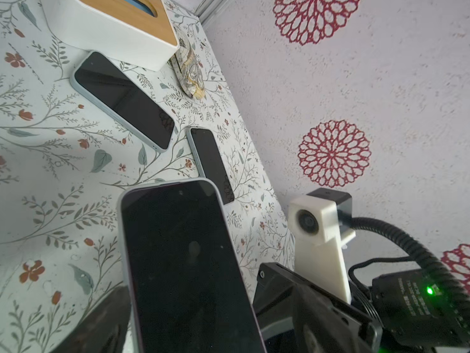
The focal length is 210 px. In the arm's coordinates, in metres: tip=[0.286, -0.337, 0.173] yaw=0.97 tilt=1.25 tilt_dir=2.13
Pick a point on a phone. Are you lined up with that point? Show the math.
Phone: pixel (99, 80)
Spot straight below the gripper: (180, 300)
Error right in the image ≈ -0.051 m
Error up in the image ≈ 0.241 m
Image right, in the arm's axes = (cos(yaw), sin(yaw)) = (cos(0.97), sin(0.97)) = (0.565, 0.825)
Image up, in the arm's axes = (-sin(yaw), cos(yaw)) = (-0.825, 0.565)
Move = error right × image right + error up × image up = -0.051 × (0.565, 0.825) + 0.241 × (-0.825, 0.565) = (-0.228, 0.094) m
New position = tip + move = (0.286, -0.337) + (-0.228, 0.094) = (0.058, -0.243) m
Length of the move = √((-0.228)² + 0.094²) = 0.247 m
Lined up (within 0.02 m)? 0.247 ≥ 0.02, so no
